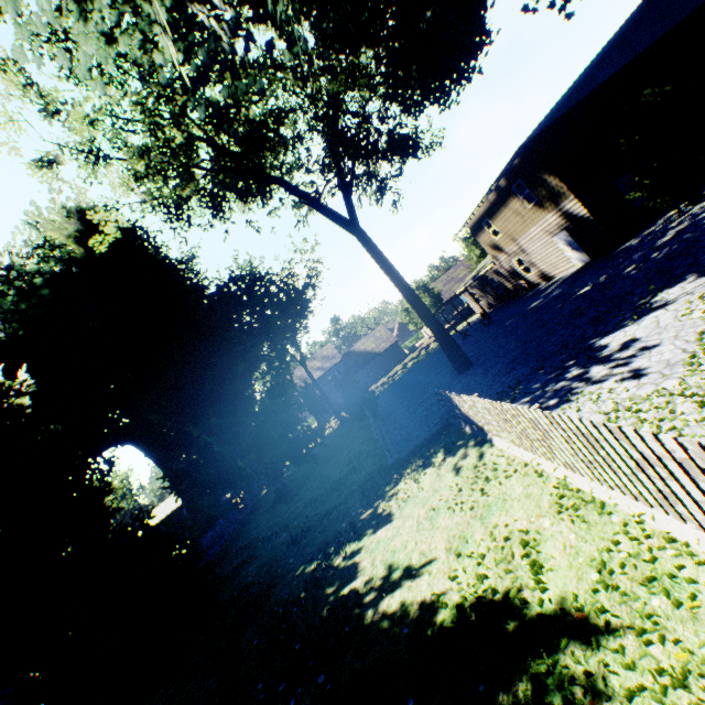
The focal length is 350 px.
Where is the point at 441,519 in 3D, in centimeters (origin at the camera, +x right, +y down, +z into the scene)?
(171, 321, 679)

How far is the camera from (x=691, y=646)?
2680mm

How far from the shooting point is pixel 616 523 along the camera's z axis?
4047 mm

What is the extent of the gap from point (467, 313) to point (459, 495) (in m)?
39.1

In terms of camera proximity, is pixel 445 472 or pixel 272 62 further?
pixel 272 62

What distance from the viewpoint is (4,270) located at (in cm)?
2944

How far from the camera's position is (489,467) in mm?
7234

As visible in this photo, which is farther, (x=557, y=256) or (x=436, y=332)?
(x=557, y=256)

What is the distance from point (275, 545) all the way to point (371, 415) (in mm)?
8613

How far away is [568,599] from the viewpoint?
366 centimetres

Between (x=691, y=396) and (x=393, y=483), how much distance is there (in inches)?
286

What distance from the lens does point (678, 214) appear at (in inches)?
566

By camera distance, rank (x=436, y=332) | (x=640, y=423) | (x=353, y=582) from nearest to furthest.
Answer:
1. (x=640, y=423)
2. (x=353, y=582)
3. (x=436, y=332)

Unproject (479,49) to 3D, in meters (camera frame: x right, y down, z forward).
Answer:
(3.76, -8.96, 10.41)

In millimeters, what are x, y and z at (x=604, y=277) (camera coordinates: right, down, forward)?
(10203, -3059, 14289)

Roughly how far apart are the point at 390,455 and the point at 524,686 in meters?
8.94

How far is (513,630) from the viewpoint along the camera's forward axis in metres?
3.78

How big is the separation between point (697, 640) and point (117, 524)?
17.0 metres

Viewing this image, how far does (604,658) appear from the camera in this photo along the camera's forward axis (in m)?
2.98

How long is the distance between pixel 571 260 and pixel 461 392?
509 inches

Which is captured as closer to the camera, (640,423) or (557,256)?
(640,423)

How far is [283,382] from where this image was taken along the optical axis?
28.2m

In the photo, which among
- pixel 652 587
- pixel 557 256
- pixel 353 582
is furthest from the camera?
pixel 557 256
